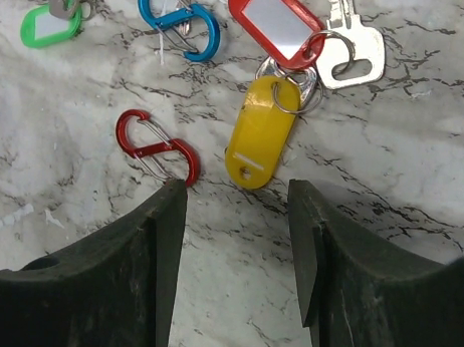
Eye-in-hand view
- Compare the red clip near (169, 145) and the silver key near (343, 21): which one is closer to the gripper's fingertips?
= red clip
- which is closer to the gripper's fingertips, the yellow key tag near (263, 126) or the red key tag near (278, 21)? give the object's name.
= yellow key tag
